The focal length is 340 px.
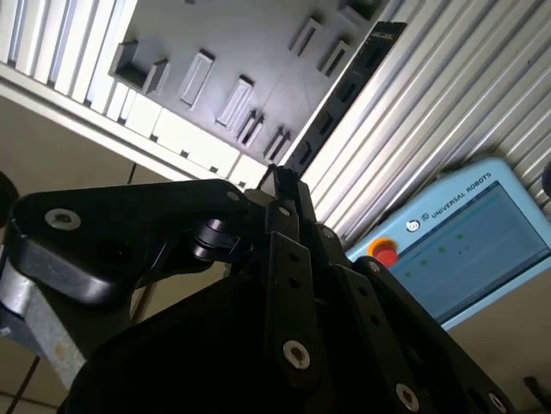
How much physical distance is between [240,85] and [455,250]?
0.34 meters

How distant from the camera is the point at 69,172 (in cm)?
42.4

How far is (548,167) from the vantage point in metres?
0.42

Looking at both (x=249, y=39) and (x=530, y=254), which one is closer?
(x=249, y=39)

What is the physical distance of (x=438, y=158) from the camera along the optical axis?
414mm

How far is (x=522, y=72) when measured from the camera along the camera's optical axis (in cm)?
36.6

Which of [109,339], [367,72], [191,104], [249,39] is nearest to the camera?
[109,339]

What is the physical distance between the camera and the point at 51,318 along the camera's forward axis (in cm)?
6.3

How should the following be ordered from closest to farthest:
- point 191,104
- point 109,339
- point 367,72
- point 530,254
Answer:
point 109,339, point 367,72, point 191,104, point 530,254

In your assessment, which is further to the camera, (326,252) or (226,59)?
(226,59)

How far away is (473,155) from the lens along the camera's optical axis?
0.41 m

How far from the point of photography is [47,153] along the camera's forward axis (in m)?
0.41

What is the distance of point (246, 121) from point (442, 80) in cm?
21.9

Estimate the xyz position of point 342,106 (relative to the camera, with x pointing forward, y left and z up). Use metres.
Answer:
(0.156, -0.031, 0.046)

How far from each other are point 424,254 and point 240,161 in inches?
10.44

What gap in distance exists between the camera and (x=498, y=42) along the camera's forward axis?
35.1cm

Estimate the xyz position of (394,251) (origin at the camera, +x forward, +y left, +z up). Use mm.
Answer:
(411, -145, -55)

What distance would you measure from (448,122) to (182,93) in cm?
30.3

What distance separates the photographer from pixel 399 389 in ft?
0.21

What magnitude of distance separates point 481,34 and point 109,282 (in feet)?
1.38

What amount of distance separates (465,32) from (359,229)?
25.5 cm

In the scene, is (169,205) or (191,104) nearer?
(169,205)

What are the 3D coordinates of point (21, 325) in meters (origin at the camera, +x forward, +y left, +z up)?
(0.075, 0.056, -0.026)
